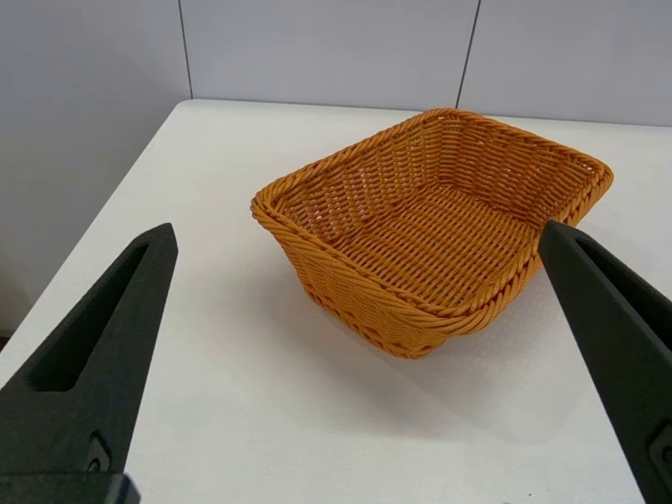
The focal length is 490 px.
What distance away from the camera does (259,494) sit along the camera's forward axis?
0.284 metres

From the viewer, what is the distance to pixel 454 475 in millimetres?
302

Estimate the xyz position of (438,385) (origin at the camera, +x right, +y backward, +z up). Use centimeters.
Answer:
(7.5, -35.3, -9.8)

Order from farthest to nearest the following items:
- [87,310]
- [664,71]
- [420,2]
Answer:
[664,71], [420,2], [87,310]

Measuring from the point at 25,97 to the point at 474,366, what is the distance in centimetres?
76.6

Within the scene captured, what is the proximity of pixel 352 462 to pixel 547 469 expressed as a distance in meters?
0.127

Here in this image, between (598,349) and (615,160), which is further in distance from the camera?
(615,160)

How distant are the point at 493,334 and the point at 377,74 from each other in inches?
17.88

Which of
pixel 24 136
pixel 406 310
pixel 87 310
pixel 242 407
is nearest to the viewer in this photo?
pixel 87 310

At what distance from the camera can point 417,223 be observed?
0.502 metres

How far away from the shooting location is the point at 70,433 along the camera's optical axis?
6.6cm

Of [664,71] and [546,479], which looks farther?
[664,71]

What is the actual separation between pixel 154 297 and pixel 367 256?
0.360 m

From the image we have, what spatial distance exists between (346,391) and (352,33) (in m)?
0.517

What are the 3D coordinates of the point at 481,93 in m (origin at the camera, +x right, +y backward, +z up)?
(0.215, -0.721, 0.235)

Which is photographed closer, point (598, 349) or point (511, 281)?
point (598, 349)

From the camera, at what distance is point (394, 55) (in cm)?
68.6

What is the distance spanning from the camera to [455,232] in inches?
19.47

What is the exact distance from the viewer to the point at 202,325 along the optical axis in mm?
382

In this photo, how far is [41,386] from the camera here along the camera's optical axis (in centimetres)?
7.5

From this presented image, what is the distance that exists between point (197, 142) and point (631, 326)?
0.597m

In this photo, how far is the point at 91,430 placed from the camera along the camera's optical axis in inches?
2.82

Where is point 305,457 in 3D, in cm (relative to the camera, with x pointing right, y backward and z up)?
(-1.9, -30.4, -13.1)
